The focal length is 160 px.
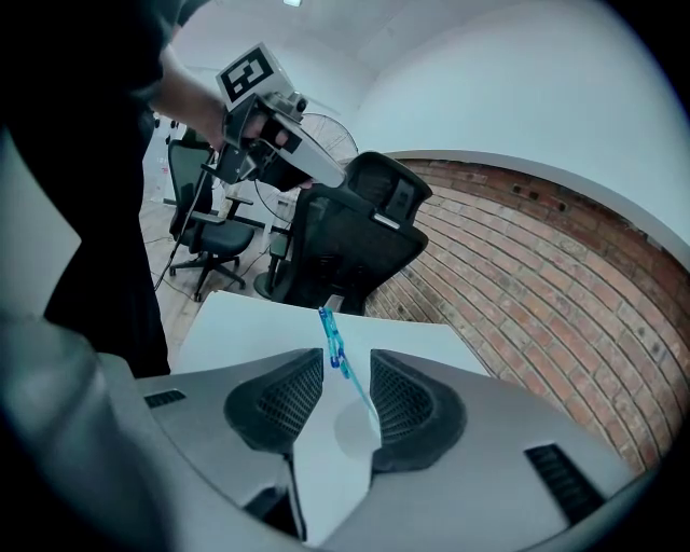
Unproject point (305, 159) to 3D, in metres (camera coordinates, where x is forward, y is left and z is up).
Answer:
(0.149, 0.041, 0.121)

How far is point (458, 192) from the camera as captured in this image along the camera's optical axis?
66.3cm

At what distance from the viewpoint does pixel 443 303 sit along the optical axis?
65.9 cm

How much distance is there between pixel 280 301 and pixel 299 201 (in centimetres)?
44.1

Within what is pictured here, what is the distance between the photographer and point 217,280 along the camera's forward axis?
48.34 inches

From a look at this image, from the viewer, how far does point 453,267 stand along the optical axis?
0.649m

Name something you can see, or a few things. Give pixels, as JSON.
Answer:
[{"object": "star stick", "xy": [335, 350]}]

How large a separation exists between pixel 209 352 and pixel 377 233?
53.2 centimetres

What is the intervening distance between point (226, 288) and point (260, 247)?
923 millimetres

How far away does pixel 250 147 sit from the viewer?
0.146 meters

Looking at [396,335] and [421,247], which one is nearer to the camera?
[396,335]

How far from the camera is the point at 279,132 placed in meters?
0.130

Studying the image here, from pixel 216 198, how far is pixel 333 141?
5.775 ft

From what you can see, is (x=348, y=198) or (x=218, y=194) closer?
(x=348, y=198)

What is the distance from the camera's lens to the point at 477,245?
566mm

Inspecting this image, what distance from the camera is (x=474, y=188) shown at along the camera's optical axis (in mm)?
588

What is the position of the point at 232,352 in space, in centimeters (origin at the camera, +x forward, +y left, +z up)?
(21.1, 17.5, -12.2)

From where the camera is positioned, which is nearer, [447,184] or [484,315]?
[484,315]
